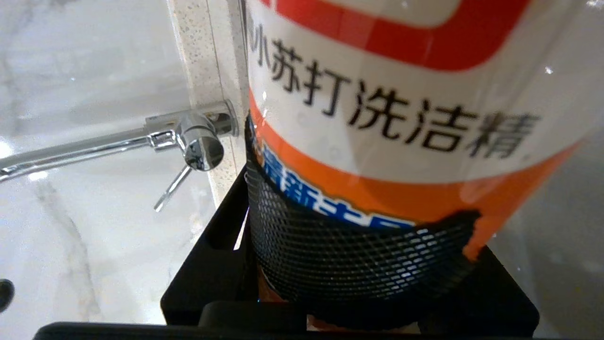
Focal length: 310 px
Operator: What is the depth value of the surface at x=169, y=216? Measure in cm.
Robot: ~51.6 cm
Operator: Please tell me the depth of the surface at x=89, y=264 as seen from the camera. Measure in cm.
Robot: ~49.0 cm
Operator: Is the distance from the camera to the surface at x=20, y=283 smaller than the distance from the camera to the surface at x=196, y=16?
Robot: no
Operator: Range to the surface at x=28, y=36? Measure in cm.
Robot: ~32.7 cm
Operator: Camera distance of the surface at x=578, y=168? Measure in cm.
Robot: ~25.6 cm
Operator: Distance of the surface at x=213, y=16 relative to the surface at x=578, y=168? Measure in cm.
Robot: ~40.6 cm
